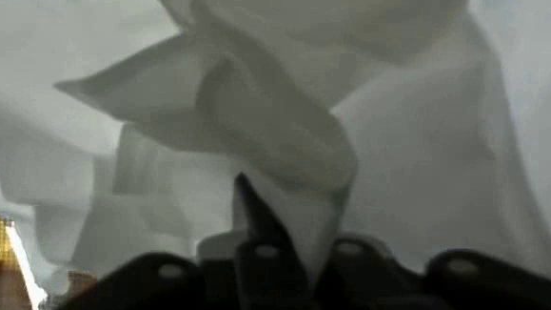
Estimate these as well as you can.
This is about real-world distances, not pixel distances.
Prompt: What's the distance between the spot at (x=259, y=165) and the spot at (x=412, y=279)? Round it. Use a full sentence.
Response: The vector from the spot at (x=259, y=165) to the spot at (x=412, y=279) has a length of 4 cm.

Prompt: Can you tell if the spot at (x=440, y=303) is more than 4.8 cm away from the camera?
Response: Yes

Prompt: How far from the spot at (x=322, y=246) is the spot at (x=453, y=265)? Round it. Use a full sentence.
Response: The actual distance between the spot at (x=453, y=265) and the spot at (x=322, y=246) is close to 2 cm.

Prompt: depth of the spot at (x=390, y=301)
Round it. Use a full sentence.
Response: Seen from the camera, the spot at (x=390, y=301) lies at a depth of 11 cm.

